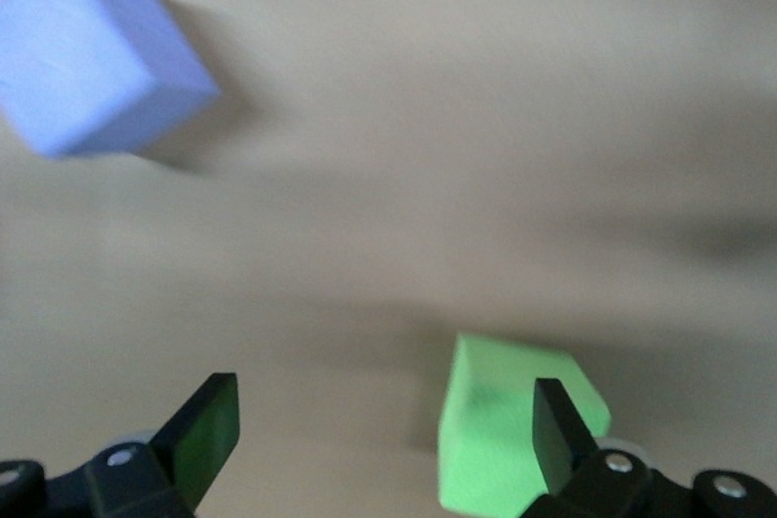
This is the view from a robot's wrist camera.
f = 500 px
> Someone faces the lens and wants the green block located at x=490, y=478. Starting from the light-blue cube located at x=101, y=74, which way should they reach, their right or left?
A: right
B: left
B
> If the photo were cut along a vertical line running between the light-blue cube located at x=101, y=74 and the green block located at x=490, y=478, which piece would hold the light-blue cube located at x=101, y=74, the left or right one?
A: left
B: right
A
